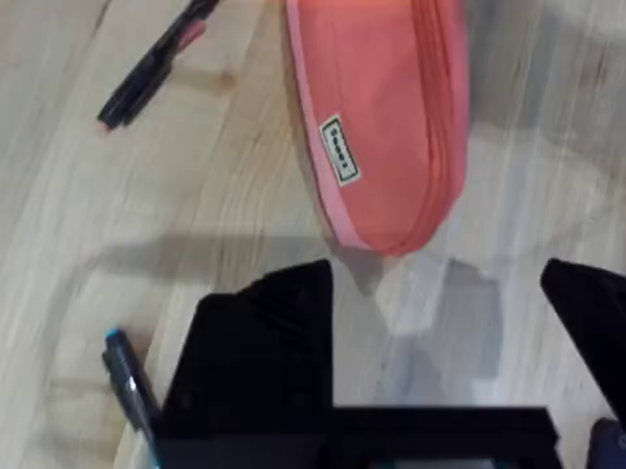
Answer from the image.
**Question:** Judging from the image, how far is the bag seen at (376,124) from the surface at (491,254)?
(A) 0.07 m (B) 0.13 m (C) 0.26 m (D) 0.52 m
**Answer:** B

**Question:** what is distance of the surface at (491,254) to the camera
(A) 0.17 m (B) 0.31 m (C) 1.08 m (D) 0.58 m
**Answer:** B

**Question:** If I'm looking through this camera, how far away is the bag seen at (376,124)?
(A) 0.25 m (B) 0.44 m
**Answer:** A

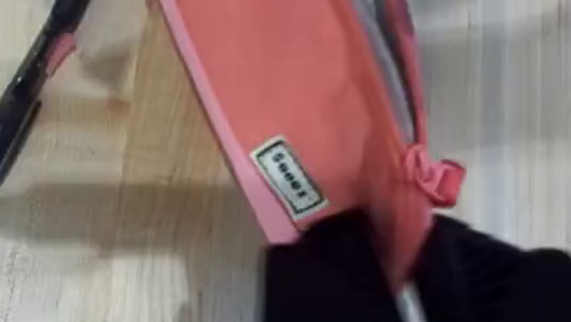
**Question:** Judging from the image, how far is the bag seen at (284,85) from the pen seen at (23,85)?
(A) 0.07 m (B) 0.12 m
**Answer:** B

**Question:** what is distance of the pen seen at (23,85) to the camera
(A) 0.23 m (B) 0.57 m (C) 0.92 m (D) 0.36 m
**Answer:** A

**Question:** If I'm looking through this camera, how far away is the bag seen at (284,85)?
(A) 0.09 m (B) 0.19 m
**Answer:** B

